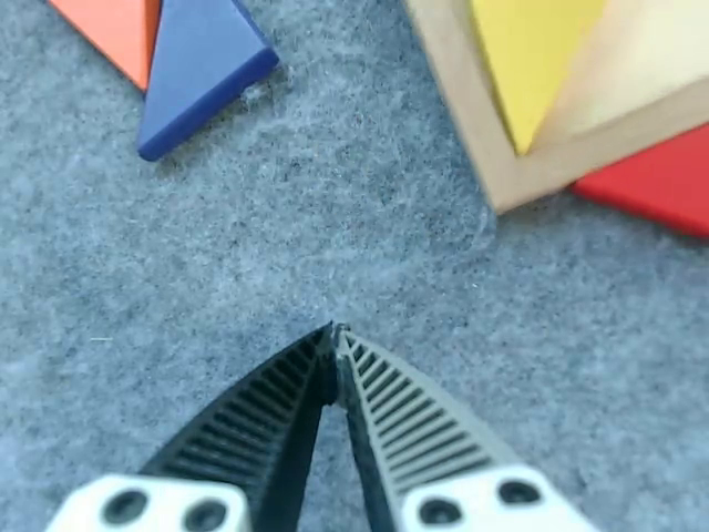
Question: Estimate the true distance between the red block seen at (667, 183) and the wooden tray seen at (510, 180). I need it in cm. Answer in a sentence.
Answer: The straight-line distance between the red block seen at (667, 183) and the wooden tray seen at (510, 180) is 3.4 centimeters.

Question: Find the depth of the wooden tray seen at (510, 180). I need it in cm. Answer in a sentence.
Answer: The estimated depth of the wooden tray seen at (510, 180) from the camera is 12.0 centimeters.

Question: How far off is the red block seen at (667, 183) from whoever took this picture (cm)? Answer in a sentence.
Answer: The distance from the camera to the red block seen at (667, 183) comes out to 11.2 centimeters.

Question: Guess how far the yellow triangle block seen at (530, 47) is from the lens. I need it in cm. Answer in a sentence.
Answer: Along the camera's viewing axis, the yellow triangle block seen at (530, 47) is 11.8 centimeters out.

